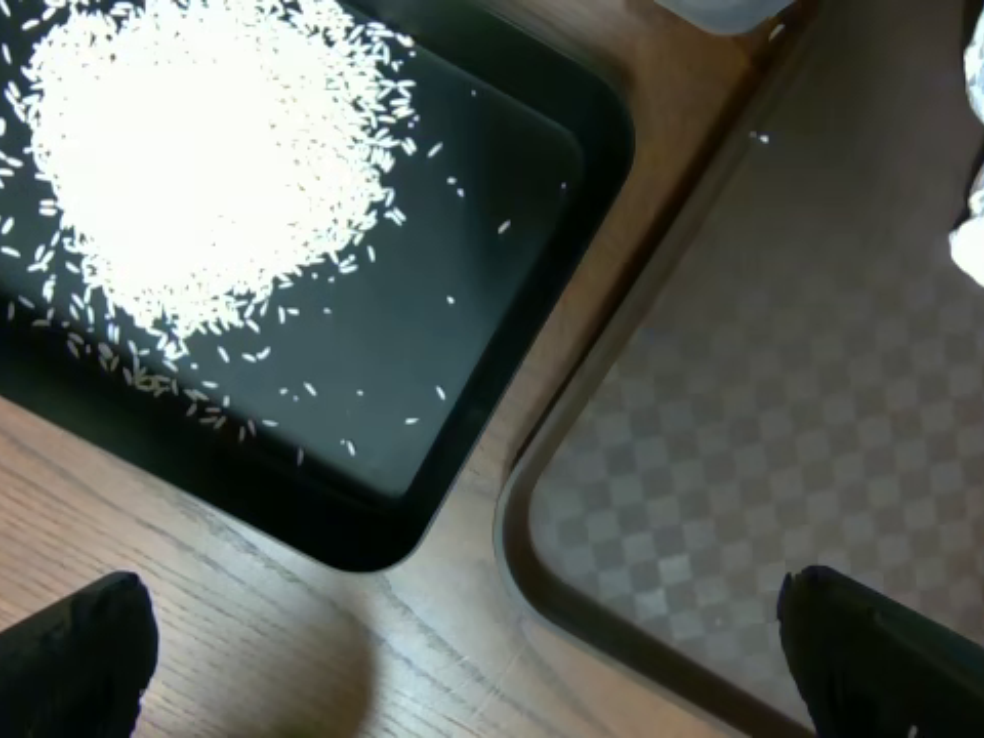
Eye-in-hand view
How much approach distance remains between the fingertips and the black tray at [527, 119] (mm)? Measured along the approach axis, the fingertips are short of the black tray at [527, 119] by 193 mm.
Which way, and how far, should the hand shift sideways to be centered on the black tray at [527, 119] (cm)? The TCP must translate sideways to align with the black tray at [527, 119], by 2.4 cm to the right.
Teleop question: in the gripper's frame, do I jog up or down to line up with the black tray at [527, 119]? To aim directly at the black tray at [527, 119], the end effector must shift, in its own frame, up.
